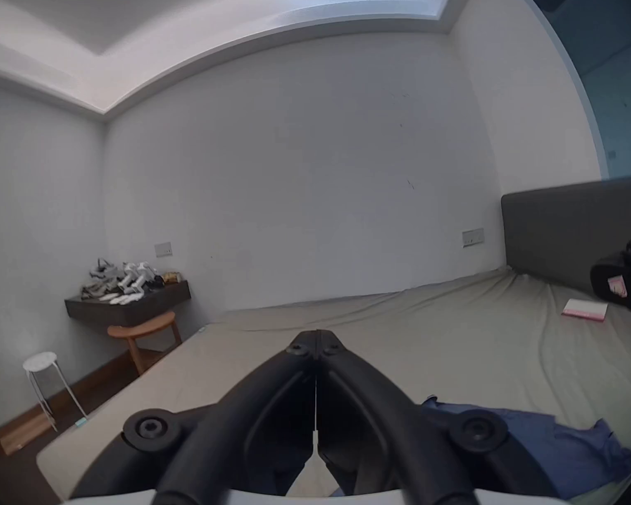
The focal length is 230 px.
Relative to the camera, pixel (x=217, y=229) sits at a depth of 1.50 metres.
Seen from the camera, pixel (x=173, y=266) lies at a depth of 1.58 metres.
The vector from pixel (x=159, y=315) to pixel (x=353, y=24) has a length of 2.35 metres.
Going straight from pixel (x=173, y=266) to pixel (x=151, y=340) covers 0.76 metres.
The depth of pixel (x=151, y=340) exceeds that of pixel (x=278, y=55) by 0.37 metres.
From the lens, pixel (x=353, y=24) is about 1.09 metres away.
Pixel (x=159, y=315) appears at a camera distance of 1.23 metres.
